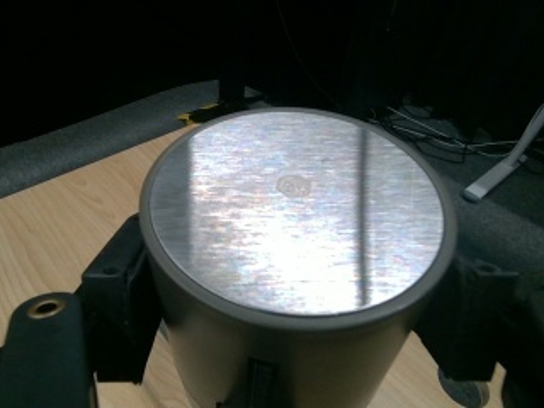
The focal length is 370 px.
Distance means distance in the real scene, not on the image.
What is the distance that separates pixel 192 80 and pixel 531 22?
4.804ft

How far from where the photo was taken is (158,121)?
1549 millimetres

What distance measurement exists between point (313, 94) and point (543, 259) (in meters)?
1.085

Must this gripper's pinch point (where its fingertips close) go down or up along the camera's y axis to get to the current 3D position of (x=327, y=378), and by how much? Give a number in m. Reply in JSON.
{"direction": "down", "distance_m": 0.021}

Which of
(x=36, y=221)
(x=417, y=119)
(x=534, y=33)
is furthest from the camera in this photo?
(x=417, y=119)

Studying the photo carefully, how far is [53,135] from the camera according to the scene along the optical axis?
4.615ft

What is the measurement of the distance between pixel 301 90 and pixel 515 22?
36.13 inches

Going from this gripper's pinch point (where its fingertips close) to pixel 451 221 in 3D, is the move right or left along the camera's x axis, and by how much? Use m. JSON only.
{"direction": "right", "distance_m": 0.033}

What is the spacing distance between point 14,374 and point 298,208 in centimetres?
5.1

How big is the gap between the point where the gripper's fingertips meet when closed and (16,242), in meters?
0.457

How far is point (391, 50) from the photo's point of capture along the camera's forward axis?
1.635 metres

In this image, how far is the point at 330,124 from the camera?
88 mm

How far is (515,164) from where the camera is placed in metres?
1.748

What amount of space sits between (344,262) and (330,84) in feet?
5.385

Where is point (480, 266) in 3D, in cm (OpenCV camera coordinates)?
(3.8, 1.1, 7.1)

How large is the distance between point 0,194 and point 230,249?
1483 mm

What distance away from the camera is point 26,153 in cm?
131.9

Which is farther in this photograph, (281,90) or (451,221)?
(281,90)

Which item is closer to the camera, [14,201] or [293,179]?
[293,179]

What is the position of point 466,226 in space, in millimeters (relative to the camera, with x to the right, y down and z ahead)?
(747, 88, 1483)

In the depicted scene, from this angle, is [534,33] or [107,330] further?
[534,33]

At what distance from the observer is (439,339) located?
3.12 inches

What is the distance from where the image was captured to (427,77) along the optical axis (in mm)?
2036

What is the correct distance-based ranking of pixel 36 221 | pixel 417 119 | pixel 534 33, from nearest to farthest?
pixel 36 221 → pixel 534 33 → pixel 417 119

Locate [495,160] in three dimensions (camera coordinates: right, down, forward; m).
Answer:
(1.063, -0.208, 1.846)

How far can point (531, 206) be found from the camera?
1625 millimetres

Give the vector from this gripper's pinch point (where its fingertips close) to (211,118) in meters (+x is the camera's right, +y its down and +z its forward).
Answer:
(-0.278, -0.402, 1.562)
